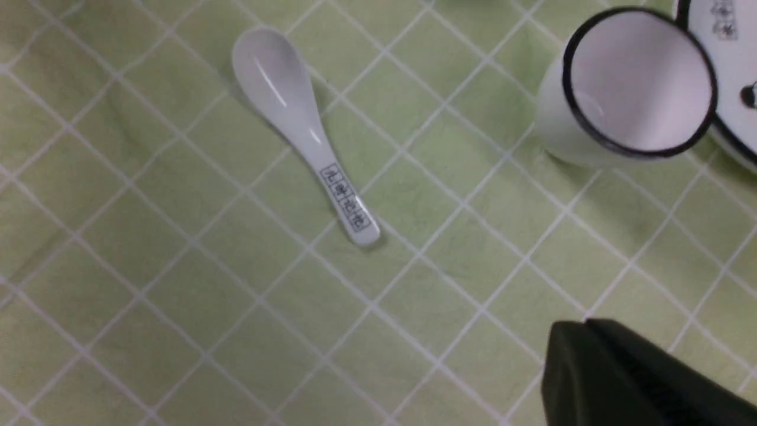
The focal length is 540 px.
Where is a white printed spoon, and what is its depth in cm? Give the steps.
Position in the image: (307, 131)
Edge pixels: (246, 31), (371, 245)
Span in pixels = sqrt((371 - 246)**2 + (245 - 31)**2) = 248 px
True span ~ 13.4 cm
Depth = focal length * true span / span in pixels = 540 * 13.4 / 248 = 29.2 cm
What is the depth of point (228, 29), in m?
0.325
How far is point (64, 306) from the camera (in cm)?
29.1
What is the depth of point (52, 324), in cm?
28.9
